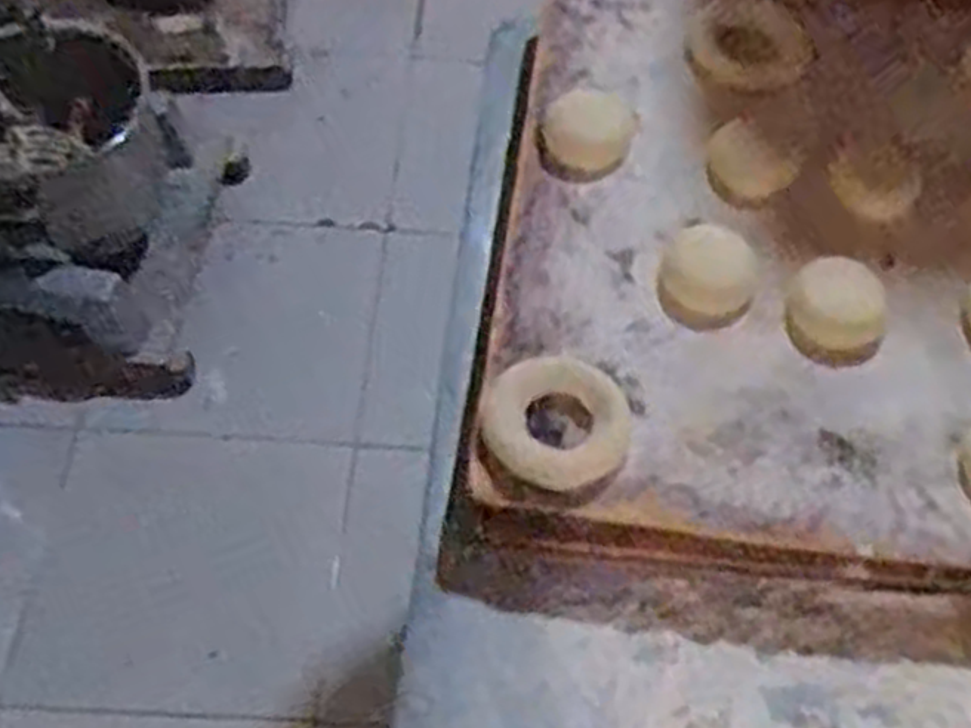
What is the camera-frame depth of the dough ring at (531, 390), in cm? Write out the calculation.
Edges: (477, 426), (631, 426)
True span across the line of sight ≈ 8.0 cm
Span in the image = 631 − 477 = 154 px
Focal length ≈ 1140 px
Depth = focal length × true span ÷ span in the image = 1140 × 8.0 ÷ 154 = 59.2 cm
